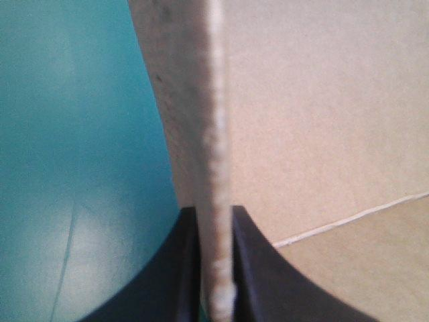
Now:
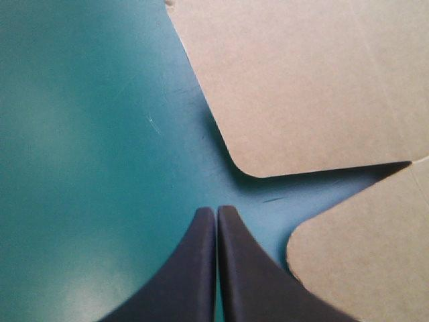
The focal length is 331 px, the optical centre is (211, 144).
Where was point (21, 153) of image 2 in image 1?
out of view
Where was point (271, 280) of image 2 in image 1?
on the gripper
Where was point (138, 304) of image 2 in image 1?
on the gripper
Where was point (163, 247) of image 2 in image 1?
out of view
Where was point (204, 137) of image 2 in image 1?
out of view
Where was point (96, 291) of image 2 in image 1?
out of view
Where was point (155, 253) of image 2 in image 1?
out of view
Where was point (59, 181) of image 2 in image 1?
out of view
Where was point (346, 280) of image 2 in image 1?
out of view
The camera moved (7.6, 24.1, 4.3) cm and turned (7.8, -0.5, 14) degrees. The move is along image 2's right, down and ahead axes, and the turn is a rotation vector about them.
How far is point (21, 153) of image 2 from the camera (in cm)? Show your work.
Match in image 1: out of view, so can't triangulate
Depth by eye ~ 25.7 cm
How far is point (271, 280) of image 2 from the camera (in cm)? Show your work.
Match in image 1: it moves with the camera, so can't triangulate
Depth by eye ~ 7.2 cm
